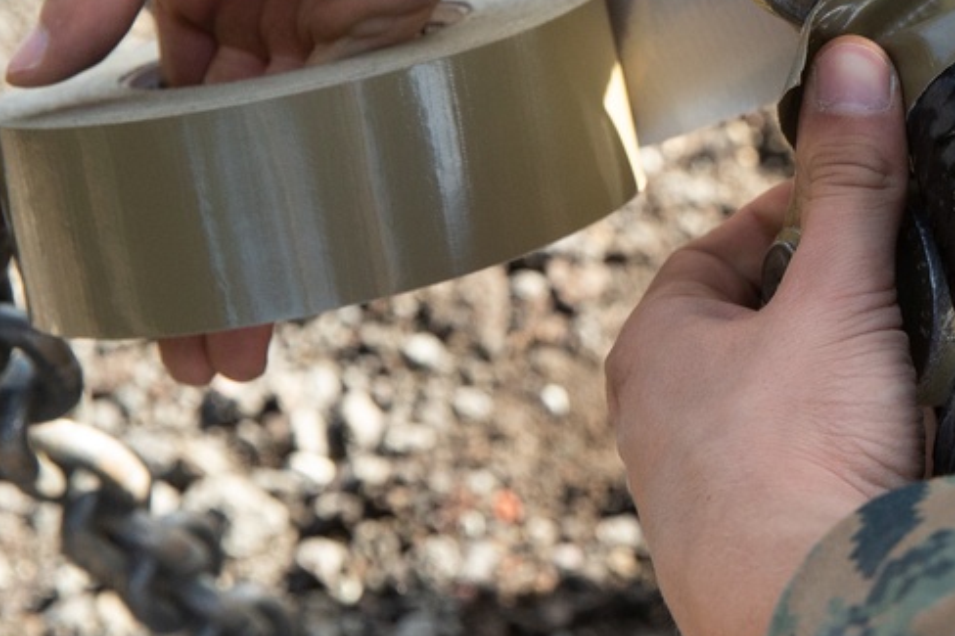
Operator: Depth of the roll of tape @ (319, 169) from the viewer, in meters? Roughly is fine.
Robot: 0.69 m
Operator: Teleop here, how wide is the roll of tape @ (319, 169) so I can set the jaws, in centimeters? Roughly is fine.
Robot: 5 cm
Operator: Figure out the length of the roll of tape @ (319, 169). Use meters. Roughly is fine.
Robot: 0.14 m
